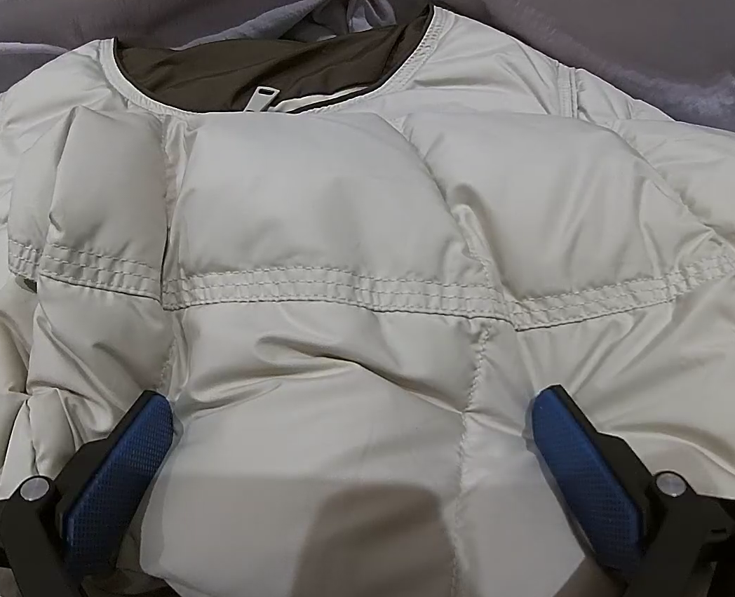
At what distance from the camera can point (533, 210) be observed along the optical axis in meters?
0.12

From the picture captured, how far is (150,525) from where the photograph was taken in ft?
0.27

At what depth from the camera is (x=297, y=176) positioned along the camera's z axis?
0.389ft

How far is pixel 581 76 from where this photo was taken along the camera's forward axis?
0.662 feet

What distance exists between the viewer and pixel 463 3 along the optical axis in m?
0.21

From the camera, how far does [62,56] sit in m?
0.19

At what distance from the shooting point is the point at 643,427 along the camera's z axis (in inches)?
4.10

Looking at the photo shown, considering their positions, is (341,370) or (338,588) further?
(341,370)

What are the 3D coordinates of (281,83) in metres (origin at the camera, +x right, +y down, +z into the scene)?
(-0.041, -0.104, 0.188)

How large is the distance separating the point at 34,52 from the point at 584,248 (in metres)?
0.34

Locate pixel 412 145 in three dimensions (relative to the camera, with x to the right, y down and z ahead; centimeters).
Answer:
(1.6, -5.4, 14.6)

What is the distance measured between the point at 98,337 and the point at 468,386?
9.7 cm

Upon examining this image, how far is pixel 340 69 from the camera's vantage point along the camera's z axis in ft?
0.64

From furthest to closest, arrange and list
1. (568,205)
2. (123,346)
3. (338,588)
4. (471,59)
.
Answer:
(471,59)
(568,205)
(123,346)
(338,588)

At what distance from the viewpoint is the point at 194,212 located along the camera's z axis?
0.12 meters

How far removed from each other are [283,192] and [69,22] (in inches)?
9.08

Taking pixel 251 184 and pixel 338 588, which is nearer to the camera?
pixel 338 588

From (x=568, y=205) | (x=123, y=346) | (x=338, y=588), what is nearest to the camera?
(x=338, y=588)

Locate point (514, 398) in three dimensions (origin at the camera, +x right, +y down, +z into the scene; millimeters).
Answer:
(40, 27, 110)

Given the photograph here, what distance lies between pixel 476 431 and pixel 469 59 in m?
0.18

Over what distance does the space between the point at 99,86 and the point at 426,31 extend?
179mm

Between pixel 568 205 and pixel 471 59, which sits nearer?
pixel 568 205

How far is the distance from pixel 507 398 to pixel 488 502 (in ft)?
0.09
